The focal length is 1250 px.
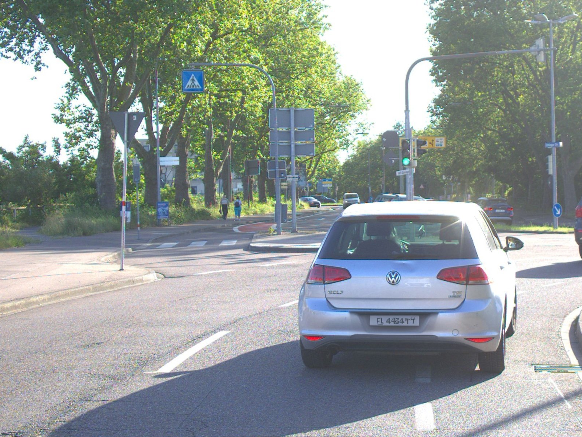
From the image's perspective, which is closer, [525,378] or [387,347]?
[387,347]

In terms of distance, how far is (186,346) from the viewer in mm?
12559

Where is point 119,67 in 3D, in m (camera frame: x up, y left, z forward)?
(7.36, 8.45, 61.41)

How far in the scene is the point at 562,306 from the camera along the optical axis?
1652 cm

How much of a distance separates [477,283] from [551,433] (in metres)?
1.92

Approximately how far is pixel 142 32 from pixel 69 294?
33.9 m

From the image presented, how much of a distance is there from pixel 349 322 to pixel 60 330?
19.6 feet

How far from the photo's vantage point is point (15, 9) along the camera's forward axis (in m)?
60.5

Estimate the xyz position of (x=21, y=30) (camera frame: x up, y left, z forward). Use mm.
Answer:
(10944, 15839, 73411)

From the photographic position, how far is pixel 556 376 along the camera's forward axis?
412 inches

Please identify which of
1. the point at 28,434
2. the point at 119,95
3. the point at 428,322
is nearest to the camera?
the point at 28,434

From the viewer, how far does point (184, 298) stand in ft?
63.3

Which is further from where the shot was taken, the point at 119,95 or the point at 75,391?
the point at 119,95

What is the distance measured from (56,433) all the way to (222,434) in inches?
42.2

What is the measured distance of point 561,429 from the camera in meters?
8.19

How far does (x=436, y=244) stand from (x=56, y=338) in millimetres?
5338

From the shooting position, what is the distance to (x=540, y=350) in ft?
39.9

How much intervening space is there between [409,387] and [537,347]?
292 cm

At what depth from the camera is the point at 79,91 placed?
198ft

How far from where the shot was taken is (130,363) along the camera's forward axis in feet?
37.2

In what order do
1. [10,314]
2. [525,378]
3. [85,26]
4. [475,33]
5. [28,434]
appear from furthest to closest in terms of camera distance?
[475,33] → [85,26] → [10,314] → [525,378] → [28,434]

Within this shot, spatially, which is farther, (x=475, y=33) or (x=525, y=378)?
(x=475, y=33)

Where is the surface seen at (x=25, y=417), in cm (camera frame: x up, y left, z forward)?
(-139, 188, 884)
